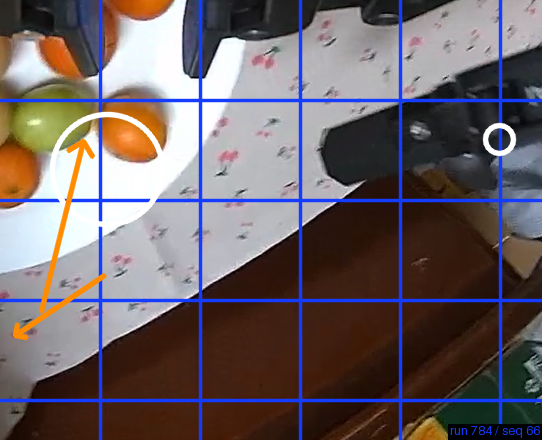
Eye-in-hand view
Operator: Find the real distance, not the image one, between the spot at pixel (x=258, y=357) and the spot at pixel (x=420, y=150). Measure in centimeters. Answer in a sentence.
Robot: The distance is about 28.1 cm.
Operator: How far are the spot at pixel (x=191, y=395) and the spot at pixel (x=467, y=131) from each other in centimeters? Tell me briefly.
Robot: roughly 30.2 cm
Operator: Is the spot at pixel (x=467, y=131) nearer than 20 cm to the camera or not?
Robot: Yes.
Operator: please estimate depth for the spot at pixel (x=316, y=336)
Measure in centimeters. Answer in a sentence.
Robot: I'd say 42.7 cm.
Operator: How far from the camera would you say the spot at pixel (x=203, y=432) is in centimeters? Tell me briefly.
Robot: About 37.5 cm from the camera.
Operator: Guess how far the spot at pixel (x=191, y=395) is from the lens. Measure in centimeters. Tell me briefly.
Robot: Roughly 39.3 cm.
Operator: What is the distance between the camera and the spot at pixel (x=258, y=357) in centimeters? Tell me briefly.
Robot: Approximately 41.5 cm.
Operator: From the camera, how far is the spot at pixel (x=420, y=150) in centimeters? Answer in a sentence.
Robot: The camera is 16.3 cm from the spot at pixel (x=420, y=150).
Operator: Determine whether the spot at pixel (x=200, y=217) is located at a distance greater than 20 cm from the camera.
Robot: Yes.
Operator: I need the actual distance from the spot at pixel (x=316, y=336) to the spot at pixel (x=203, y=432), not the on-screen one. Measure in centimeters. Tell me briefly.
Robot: 10.7 cm or so.
